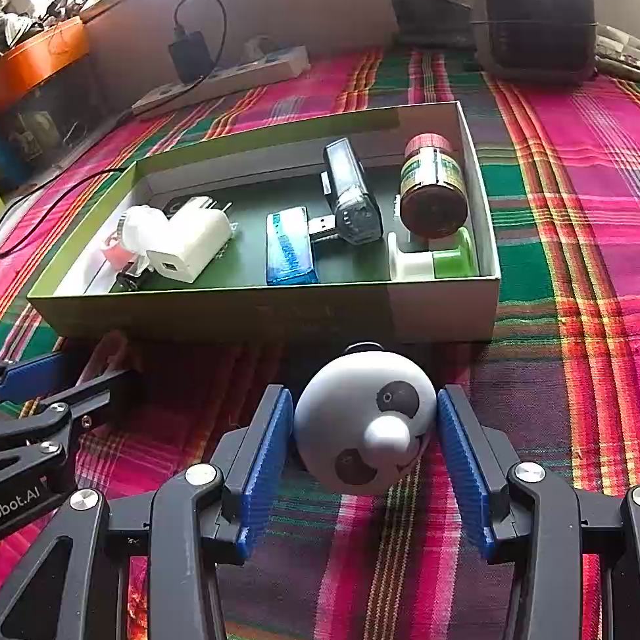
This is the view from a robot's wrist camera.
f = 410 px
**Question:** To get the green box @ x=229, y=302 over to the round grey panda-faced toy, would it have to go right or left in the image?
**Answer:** Right

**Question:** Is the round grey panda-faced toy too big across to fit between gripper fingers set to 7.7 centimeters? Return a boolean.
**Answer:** False

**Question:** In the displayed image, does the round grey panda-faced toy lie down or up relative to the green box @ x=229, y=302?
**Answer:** Down

